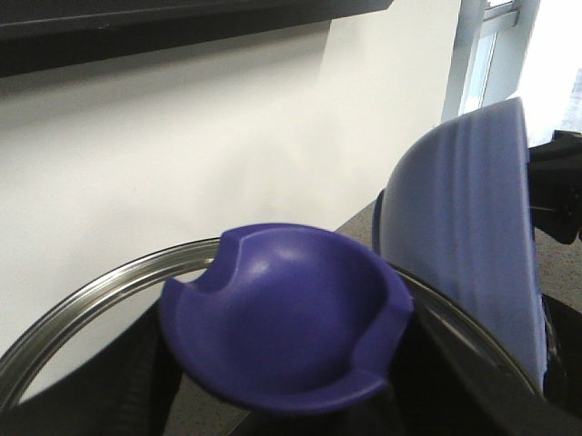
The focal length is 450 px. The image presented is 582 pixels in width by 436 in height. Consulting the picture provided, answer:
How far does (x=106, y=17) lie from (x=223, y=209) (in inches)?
9.31

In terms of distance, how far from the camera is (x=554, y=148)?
27.1 cm

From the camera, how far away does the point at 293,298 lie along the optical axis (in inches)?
4.55

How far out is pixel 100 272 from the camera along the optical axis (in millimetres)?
336

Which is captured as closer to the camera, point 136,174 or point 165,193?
point 136,174

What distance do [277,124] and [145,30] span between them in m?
0.226

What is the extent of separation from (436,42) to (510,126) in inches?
22.15

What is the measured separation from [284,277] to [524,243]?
11.5cm

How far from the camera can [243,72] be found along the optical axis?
0.392 meters

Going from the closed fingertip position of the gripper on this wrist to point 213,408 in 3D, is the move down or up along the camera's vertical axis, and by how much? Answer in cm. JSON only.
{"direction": "down", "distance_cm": 15.0}

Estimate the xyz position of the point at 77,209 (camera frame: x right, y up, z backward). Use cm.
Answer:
(-14.4, -0.6, -30.4)

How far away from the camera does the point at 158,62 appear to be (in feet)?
1.046

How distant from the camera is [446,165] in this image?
21.8 cm

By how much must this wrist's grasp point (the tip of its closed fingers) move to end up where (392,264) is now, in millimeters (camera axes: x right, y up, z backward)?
(43, 6, -72)

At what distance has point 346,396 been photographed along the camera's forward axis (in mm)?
87

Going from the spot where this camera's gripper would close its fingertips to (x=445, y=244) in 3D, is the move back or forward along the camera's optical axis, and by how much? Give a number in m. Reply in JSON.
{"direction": "forward", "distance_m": 0.084}

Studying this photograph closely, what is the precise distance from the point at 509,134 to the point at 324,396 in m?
0.164

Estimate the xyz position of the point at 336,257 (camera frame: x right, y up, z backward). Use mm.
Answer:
(12, -16, -123)

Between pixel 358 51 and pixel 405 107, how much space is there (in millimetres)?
190

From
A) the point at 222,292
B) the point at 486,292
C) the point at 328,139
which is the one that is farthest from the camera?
the point at 328,139

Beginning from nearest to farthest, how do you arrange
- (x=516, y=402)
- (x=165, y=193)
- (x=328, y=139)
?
(x=516, y=402)
(x=165, y=193)
(x=328, y=139)

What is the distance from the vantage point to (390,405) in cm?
11.0

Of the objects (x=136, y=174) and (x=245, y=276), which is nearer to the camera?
(x=245, y=276)

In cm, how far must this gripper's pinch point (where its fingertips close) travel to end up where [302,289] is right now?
1.0

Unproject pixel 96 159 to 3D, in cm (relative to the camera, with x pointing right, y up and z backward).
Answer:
(-13.1, 2.7, -30.3)

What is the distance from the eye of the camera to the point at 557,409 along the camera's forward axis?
0.230ft

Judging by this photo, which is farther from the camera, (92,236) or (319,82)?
(319,82)
